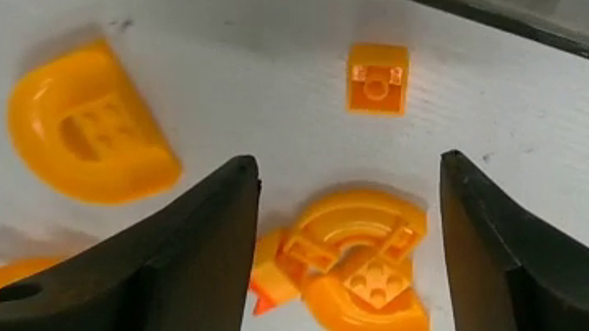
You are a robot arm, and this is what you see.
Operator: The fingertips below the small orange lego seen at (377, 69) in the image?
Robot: Yes.
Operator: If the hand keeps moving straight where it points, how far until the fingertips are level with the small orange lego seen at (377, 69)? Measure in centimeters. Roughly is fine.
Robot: ~3cm.
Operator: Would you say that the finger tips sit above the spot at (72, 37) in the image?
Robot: No.
